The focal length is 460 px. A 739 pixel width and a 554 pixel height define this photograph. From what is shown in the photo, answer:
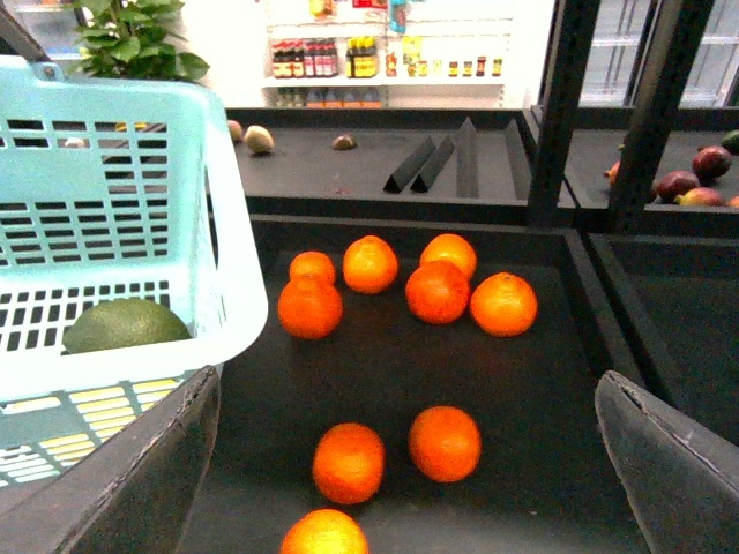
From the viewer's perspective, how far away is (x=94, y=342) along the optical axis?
0.319 metres

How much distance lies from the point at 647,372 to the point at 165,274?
57.9 centimetres

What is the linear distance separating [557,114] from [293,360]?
55.4cm

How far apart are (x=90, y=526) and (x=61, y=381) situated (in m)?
0.170

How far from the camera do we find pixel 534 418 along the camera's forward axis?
0.572 m

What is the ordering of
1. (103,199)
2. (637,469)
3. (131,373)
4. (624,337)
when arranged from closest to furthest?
(637,469) < (131,373) < (103,199) < (624,337)

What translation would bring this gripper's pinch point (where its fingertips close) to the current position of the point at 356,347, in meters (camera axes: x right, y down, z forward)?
(-0.028, 0.073, 0.572)

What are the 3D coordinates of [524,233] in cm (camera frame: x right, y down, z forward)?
(27.6, -8.7, 82.0)

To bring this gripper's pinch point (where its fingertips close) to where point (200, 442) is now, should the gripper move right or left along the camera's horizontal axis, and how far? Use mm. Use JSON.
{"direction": "left", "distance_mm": 41}

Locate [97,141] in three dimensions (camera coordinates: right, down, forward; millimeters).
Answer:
(-229, -119, 383)

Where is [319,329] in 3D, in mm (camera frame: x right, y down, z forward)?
(-70, 65, 637)

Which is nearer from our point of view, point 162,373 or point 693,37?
point 162,373

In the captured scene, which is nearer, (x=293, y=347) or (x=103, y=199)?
(x=103, y=199)

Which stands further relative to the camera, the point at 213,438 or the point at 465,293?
the point at 465,293

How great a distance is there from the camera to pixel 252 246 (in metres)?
0.285

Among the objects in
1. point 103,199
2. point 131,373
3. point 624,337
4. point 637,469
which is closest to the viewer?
point 637,469

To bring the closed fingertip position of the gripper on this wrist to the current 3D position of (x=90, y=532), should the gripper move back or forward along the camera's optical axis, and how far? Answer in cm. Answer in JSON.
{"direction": "back", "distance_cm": 3.9}

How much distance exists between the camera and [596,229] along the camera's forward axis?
0.831 metres

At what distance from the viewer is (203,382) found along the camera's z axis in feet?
0.301

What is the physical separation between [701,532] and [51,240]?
1.646 ft

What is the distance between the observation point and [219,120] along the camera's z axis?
0.364 metres

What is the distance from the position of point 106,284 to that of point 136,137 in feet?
0.500

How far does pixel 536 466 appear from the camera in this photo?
1.690ft

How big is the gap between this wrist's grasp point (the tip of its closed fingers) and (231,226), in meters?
0.220

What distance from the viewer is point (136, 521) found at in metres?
0.071

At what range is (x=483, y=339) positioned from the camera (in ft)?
2.259

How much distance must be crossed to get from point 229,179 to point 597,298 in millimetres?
569
